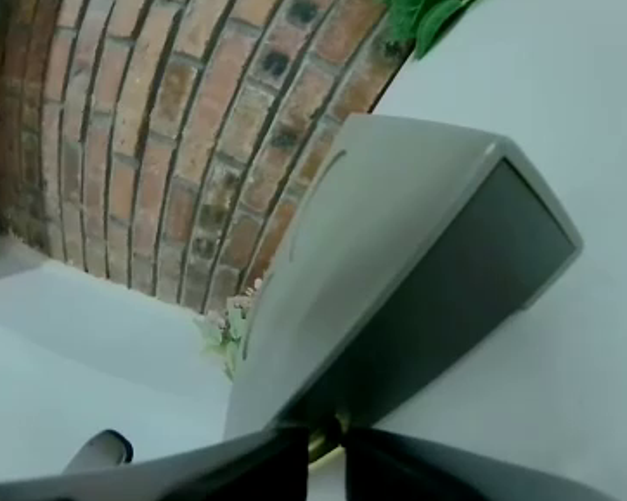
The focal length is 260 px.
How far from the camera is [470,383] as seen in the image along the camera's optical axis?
75mm

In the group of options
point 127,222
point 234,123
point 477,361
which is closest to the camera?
point 477,361

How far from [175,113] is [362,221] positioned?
38.8 cm

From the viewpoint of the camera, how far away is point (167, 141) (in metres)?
0.373

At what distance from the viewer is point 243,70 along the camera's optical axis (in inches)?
12.87

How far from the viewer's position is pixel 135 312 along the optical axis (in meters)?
0.501

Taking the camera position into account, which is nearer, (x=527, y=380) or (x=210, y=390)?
(x=527, y=380)

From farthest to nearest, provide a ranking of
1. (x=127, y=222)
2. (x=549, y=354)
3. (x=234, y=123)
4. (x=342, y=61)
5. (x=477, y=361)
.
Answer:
(x=127, y=222) > (x=234, y=123) > (x=342, y=61) > (x=477, y=361) > (x=549, y=354)

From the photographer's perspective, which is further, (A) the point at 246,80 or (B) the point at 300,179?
(B) the point at 300,179

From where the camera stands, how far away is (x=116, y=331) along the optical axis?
1.476ft

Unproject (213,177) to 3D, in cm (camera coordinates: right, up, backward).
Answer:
(-15.8, 11.9, -40.6)

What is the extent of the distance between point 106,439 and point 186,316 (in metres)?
0.471

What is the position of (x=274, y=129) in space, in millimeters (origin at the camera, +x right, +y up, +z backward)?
(-56, 176, -370)

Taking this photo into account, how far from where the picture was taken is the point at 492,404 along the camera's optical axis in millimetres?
64

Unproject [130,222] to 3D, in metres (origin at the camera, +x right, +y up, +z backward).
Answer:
(-0.343, 0.062, -0.443)

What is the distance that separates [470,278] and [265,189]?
39.0 centimetres

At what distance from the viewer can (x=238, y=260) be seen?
48.9cm

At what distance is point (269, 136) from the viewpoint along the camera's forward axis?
37.5cm

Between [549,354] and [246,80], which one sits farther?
[246,80]

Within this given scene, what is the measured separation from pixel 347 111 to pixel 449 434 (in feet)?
1.264

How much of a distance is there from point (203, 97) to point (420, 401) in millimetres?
429

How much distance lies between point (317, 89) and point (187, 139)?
0.203m

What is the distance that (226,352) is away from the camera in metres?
0.414
